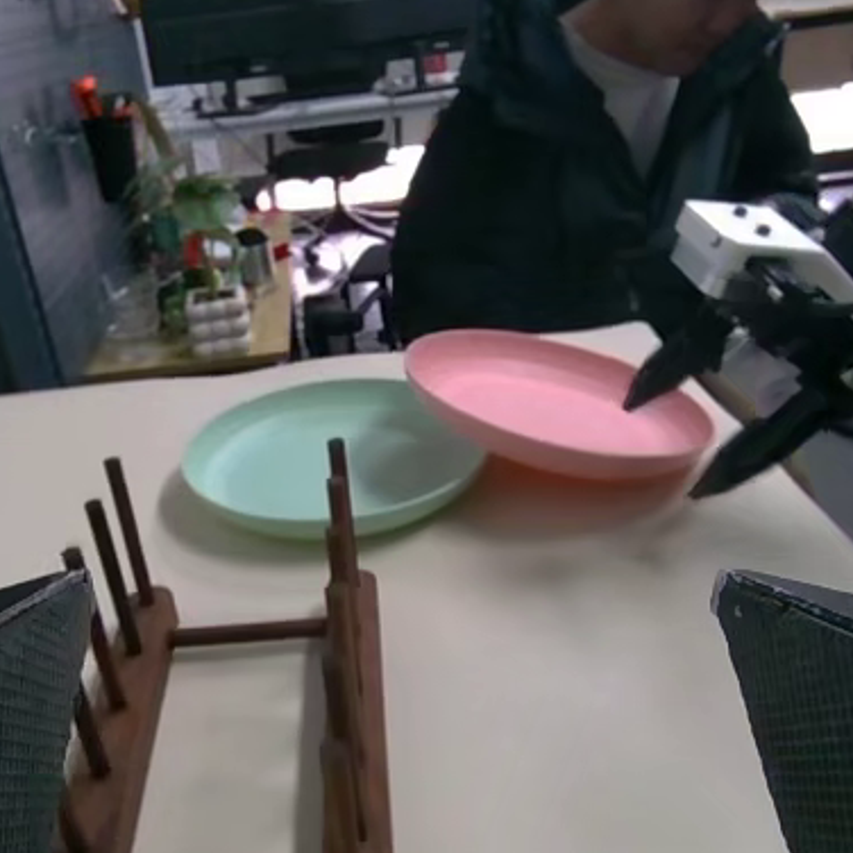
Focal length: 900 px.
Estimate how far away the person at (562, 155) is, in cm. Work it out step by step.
Physical size ~ 42.4 cm
Edges: (422, 157), (810, 154)
Size in the image = sqrt((810 - 422)**2 + (157 - 154)**2) = 388 px
Distance = focal length * physical size / size in the image = 900 * 42.4 / 388 = 98.4 cm
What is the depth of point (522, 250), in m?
0.995
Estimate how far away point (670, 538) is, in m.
0.459
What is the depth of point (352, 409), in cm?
62.8
